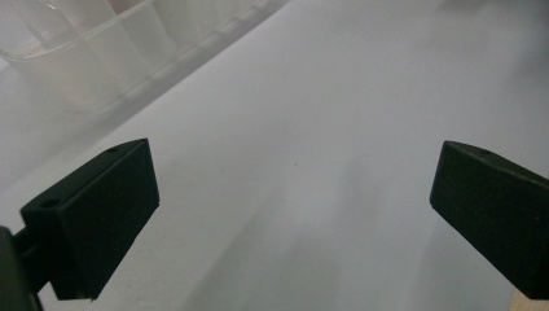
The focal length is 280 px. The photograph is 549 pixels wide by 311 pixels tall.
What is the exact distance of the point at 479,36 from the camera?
0.721 ft

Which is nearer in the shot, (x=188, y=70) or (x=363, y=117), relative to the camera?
(x=363, y=117)

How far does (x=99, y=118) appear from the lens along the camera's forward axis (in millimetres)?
192

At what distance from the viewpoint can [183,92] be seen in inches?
7.97

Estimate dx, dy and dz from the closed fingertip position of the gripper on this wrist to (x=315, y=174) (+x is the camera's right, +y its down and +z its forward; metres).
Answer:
(0.013, 0.008, 0.044)

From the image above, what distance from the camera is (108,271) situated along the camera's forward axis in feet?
0.22

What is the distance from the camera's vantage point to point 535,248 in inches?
2.40

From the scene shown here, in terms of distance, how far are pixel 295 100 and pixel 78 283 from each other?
0.16 meters

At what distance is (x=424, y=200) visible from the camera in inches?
5.62

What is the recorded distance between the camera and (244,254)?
0.13 meters

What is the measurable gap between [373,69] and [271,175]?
0.378 ft

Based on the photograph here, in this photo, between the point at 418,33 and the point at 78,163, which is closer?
the point at 78,163

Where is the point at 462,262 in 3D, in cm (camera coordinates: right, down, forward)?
(8.4, 4.7, 12.4)

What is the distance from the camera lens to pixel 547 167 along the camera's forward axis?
149 mm

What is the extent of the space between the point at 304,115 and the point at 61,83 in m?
0.15

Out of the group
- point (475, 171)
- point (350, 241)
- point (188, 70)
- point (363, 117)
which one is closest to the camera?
point (475, 171)

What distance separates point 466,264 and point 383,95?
111 millimetres

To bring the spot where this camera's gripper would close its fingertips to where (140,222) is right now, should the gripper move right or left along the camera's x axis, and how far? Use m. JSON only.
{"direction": "left", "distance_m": 0.049}

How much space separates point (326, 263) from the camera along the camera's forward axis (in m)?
0.13

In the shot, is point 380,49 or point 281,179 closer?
point 281,179

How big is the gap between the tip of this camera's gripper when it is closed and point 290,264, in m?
0.05

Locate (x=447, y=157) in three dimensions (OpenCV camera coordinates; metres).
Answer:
(0.050, 0.000, 0.082)

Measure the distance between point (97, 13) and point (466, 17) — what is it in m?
0.30

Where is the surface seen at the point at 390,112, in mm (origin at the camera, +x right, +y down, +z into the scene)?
(74, -28, 180)

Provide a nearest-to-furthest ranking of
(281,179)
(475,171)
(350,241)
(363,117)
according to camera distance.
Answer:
(475,171) < (350,241) < (281,179) < (363,117)

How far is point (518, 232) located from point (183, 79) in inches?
8.14

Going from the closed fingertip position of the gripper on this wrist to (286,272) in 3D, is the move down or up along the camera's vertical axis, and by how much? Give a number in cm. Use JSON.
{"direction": "down", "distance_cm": 5.1}
